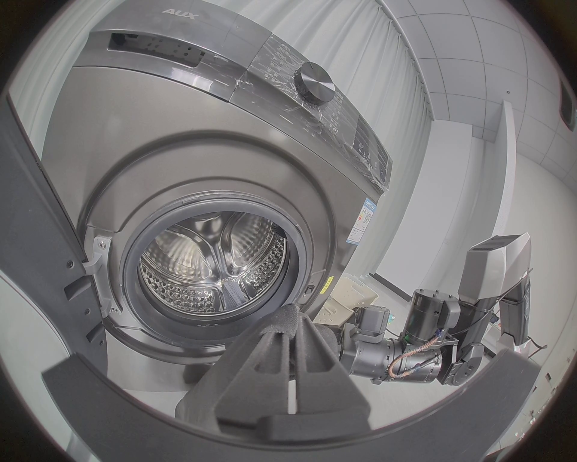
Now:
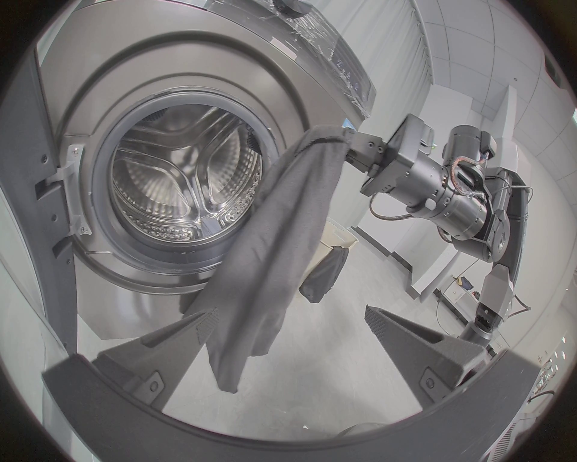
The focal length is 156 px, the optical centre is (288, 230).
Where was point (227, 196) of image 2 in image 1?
[248, 259]
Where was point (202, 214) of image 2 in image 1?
[223, 277]
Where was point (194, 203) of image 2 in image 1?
[216, 267]
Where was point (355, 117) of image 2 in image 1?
[374, 194]
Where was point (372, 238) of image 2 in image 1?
[391, 283]
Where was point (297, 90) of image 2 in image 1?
[322, 184]
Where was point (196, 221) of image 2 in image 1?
[218, 283]
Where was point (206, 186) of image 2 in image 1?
[228, 252]
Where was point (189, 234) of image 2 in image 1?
[210, 296]
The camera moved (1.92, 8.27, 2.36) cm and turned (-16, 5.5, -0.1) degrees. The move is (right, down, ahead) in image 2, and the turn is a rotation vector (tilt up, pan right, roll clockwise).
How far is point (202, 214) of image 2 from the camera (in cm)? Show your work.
Match in image 1: (223, 277)
Lens distortion: too large to triangulate
Estimated depth ≈ 55.2 cm
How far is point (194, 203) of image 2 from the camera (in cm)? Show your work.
Match in image 1: (216, 267)
Lens distortion: too large to triangulate
Estimated depth ≈ 51.1 cm
